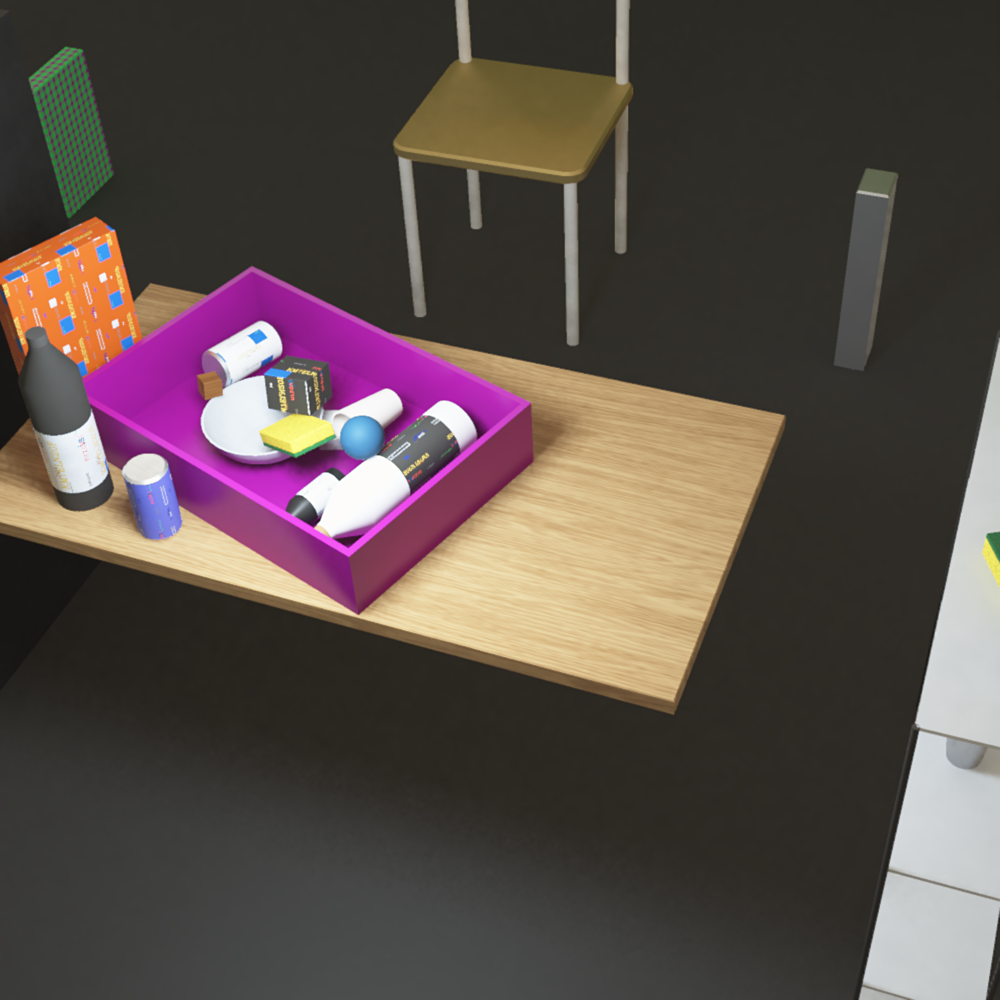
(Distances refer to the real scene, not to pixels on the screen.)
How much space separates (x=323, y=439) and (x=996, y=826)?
1.088 metres

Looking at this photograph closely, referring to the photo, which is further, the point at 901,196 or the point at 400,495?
the point at 901,196

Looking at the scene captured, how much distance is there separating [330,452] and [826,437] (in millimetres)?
1303

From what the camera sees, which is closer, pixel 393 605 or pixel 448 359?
pixel 393 605

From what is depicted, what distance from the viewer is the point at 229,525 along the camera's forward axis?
7.656ft

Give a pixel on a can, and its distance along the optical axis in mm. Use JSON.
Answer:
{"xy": [243, 353], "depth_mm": 2511}

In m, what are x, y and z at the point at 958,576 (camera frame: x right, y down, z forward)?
(0.554, 0.093, 1.903)

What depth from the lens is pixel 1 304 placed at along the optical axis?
7.744ft

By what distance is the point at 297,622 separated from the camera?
9.972ft

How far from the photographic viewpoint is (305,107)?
445.1 centimetres

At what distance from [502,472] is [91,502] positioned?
629 mm

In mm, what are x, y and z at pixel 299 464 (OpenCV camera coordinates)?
(-313, -55, 2460)

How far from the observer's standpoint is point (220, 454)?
248.5 cm

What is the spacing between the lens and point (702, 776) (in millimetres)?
2737

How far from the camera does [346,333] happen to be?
8.395 ft

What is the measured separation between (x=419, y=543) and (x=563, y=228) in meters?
1.861

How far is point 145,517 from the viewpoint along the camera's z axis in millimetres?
2320
